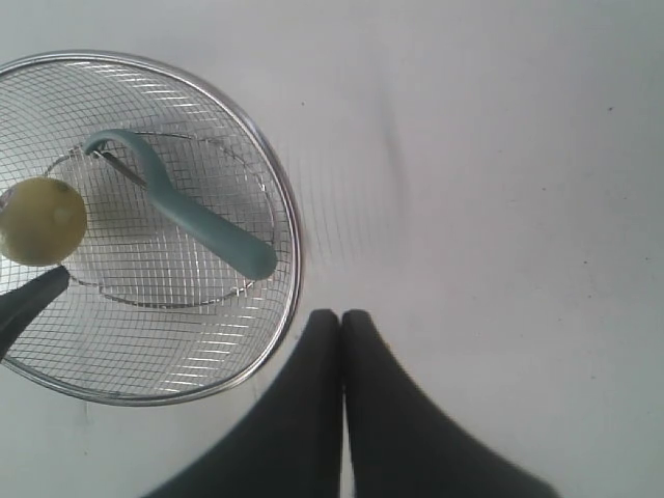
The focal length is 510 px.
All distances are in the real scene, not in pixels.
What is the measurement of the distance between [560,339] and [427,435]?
23.0cm

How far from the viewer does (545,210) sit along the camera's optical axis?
259 mm

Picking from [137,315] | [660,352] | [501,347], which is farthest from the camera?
[137,315]

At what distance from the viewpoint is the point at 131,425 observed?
414 millimetres

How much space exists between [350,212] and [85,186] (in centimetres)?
21.0

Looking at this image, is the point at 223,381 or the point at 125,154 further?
the point at 125,154

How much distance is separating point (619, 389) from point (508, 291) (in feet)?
0.236

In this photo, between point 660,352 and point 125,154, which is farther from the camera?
point 125,154

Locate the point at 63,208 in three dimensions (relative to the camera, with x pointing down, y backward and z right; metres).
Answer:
(-0.013, -0.346, -0.179)

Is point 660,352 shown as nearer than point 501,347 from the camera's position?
Yes

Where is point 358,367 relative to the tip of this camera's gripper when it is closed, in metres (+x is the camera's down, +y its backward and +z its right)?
(-0.009, 0.031, 0.003)

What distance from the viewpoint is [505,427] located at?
0.292m

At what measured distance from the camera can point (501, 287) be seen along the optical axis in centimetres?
27.6

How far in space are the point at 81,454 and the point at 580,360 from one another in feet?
1.343

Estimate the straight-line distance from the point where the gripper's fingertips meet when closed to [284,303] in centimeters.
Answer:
14.7

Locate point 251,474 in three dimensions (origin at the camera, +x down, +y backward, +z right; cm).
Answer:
(3.0, -6.1, -0.9)

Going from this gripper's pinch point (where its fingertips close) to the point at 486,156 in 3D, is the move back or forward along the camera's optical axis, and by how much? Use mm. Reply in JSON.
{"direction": "forward", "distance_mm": 145}

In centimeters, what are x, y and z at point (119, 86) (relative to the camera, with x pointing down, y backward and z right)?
(-8.0, -29.4, -12.0)

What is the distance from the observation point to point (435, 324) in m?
0.296

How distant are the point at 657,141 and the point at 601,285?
0.073m

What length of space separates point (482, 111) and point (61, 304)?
356 mm

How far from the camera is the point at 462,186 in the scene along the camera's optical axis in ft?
0.895

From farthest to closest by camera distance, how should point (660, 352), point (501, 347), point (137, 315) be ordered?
point (137, 315)
point (501, 347)
point (660, 352)

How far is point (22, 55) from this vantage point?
0.373 meters

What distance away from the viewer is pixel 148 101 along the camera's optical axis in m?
0.310

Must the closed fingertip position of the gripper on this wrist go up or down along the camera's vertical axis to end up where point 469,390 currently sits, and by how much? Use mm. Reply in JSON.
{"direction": "down", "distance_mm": 60}

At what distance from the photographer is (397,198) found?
28.8 cm
